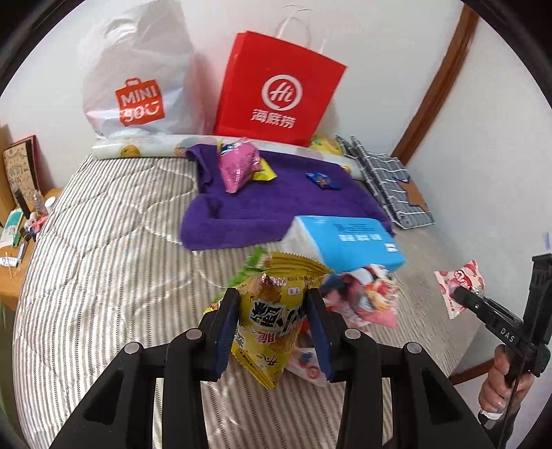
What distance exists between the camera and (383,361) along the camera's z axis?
0.063m

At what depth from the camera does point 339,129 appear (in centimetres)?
58.8

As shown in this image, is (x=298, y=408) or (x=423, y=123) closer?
(x=298, y=408)

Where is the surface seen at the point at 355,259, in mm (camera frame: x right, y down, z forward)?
(93, 21, 223)

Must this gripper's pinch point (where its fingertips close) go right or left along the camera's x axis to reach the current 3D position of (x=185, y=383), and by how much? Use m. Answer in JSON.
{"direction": "left", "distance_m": 0.026}

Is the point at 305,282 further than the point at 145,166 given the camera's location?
No

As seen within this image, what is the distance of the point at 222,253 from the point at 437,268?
19.15 inches

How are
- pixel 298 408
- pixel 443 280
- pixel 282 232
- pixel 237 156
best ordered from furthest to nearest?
1. pixel 443 280
2. pixel 237 156
3. pixel 282 232
4. pixel 298 408

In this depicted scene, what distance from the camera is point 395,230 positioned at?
430 millimetres

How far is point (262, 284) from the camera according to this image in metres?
0.091

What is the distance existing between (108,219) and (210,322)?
0.245 meters

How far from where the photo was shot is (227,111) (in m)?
0.376

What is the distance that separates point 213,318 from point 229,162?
272 mm

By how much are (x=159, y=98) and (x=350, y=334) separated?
1.382 ft

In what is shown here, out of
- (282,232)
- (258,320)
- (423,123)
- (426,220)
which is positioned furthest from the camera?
(423,123)

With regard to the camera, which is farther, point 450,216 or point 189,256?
point 450,216

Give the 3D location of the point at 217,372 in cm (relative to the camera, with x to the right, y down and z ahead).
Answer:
(-1.9, 4.6, 6.2)

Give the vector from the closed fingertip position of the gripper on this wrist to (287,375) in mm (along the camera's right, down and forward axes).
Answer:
(15, 93, 40)

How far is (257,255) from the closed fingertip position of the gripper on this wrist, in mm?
76

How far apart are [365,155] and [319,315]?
0.528 metres

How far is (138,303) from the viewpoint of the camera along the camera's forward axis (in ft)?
0.568

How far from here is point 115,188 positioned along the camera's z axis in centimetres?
26.0

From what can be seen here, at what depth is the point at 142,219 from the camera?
9.54 inches

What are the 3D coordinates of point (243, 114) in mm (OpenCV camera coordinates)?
(-59, -265, 391)

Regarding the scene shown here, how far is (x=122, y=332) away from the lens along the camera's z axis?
0.482 feet

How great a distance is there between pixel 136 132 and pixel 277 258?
15.24 inches

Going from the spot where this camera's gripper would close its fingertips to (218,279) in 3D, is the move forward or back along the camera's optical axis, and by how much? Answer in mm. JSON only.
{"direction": "forward", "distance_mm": 93}
